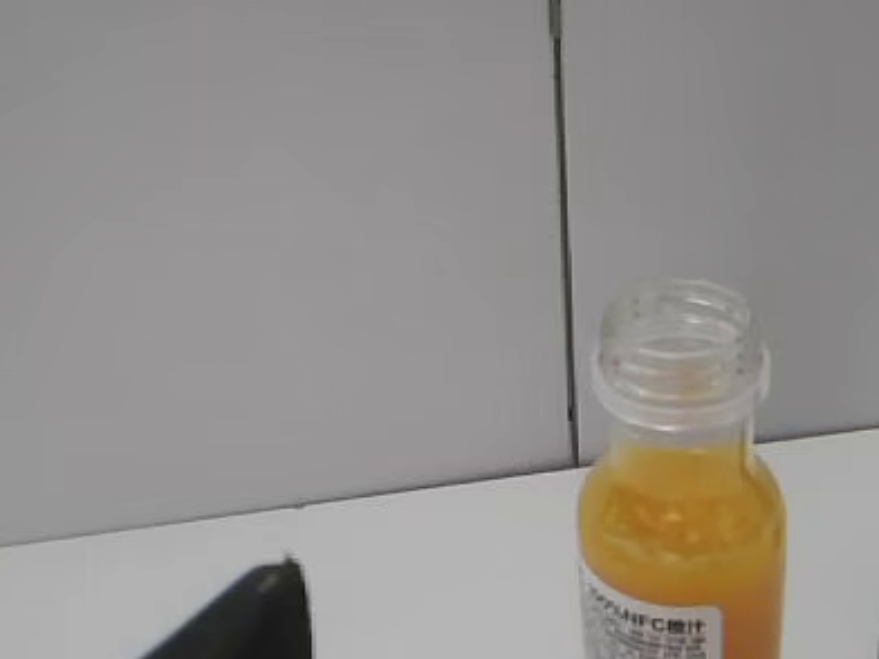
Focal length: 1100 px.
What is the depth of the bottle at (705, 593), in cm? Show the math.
Actual span ≈ 4.8 cm
Opposite edges: (581, 593), (781, 593)
Span in the image = 781 − 581 = 200 px
Distance from the camera = focal length × actual span / span in the image = 1100 × 4.8 / 200 = 26.4 cm
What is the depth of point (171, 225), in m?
0.409
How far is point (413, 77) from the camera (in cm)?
39.7
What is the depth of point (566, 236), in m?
0.441
